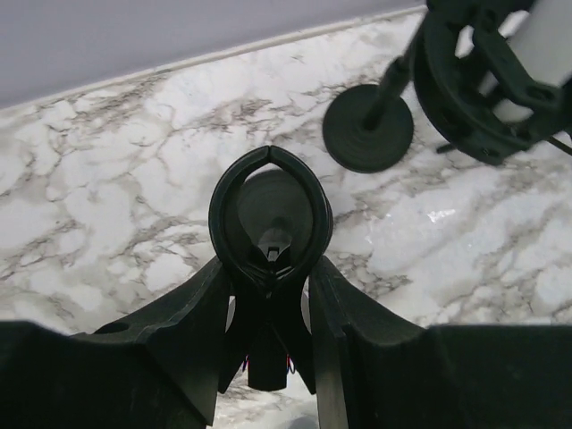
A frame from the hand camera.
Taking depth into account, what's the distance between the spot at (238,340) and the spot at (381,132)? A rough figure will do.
34 cm
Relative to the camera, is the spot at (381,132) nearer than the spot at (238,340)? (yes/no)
no
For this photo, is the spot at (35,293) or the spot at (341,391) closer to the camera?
the spot at (341,391)
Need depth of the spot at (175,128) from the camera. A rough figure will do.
44 cm
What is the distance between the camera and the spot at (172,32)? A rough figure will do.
41 cm
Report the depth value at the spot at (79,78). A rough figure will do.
44 cm
